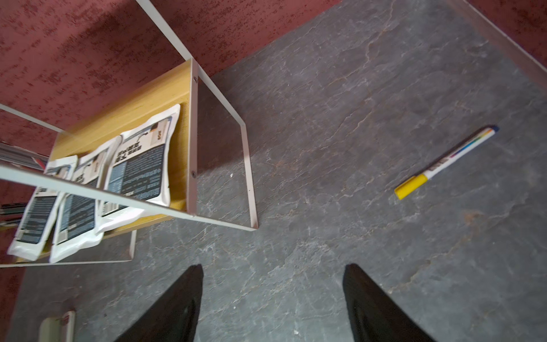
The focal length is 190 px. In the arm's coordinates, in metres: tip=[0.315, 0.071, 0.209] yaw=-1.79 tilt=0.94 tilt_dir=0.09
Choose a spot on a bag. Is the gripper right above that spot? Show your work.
Bag: pixel (137, 178)
Spot straight below the gripper: (326, 265)
Gap right in the image: about -0.155 m
Gap up in the image: about 0.075 m
Image right, in the arm's axes = (cos(yaw), sin(yaw)) = (cos(-1.79), sin(-1.79)) = (-0.217, -0.976)
Image up, in the arm's axes = (-sin(yaw), cos(yaw)) = (0.976, -0.217)
Move = gap right * image right + gap up * image up = -0.155 * (-0.217, -0.976) + 0.075 * (0.976, -0.217) = (0.107, 0.135) m
Goal = tip + move = (0.315, 0.071) + (0.107, 0.135) = (0.422, 0.206) m
Distance to move = sqrt(0.107^2 + 0.135^2) = 0.172 m
Lined up (within 0.02 m)? 0.172 >= 0.02, so no
